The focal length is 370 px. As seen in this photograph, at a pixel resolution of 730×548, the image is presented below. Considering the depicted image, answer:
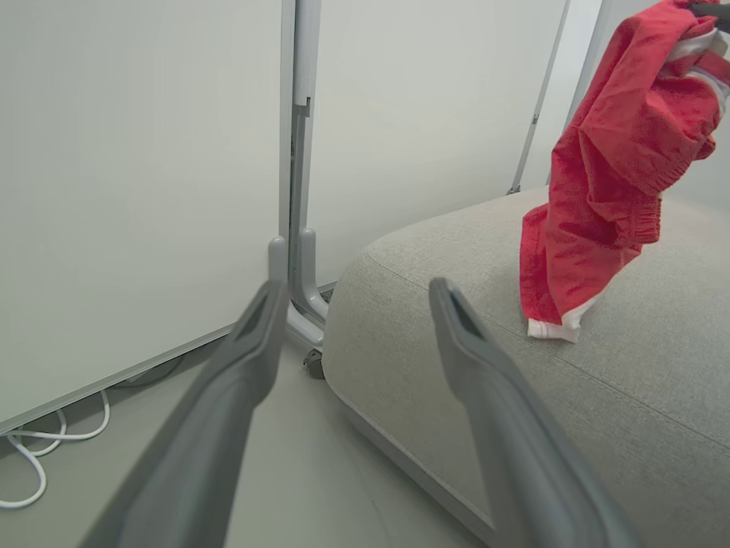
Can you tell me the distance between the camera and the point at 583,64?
1.14 metres

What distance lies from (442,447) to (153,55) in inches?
23.37

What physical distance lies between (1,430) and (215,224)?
0.41 meters

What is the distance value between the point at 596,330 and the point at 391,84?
2.083 ft

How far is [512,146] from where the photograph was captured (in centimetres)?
127.3

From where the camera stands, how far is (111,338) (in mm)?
565

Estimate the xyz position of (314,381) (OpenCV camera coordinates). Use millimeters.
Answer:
(-97, 209, 726)

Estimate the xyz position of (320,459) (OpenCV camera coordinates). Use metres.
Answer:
(-0.069, 0.291, 0.587)

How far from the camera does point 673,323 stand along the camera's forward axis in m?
0.35

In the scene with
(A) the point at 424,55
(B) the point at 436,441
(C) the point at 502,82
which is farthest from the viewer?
(C) the point at 502,82

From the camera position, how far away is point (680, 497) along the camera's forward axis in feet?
0.88

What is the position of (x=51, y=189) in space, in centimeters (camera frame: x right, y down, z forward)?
(-37.6, -10.2, 43.4)

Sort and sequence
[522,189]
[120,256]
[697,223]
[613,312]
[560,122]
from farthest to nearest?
[522,189]
[560,122]
[697,223]
[120,256]
[613,312]

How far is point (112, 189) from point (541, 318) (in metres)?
0.54

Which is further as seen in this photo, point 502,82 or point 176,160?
point 502,82

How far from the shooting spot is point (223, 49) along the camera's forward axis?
0.51 meters

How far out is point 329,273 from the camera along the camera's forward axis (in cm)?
90.0

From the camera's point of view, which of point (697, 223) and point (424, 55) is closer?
point (697, 223)

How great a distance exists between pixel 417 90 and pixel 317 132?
28.6 centimetres

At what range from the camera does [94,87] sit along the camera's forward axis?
0.42 meters

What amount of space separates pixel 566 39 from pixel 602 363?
49.72 inches

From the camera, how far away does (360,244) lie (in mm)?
928

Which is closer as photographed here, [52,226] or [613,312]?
[613,312]
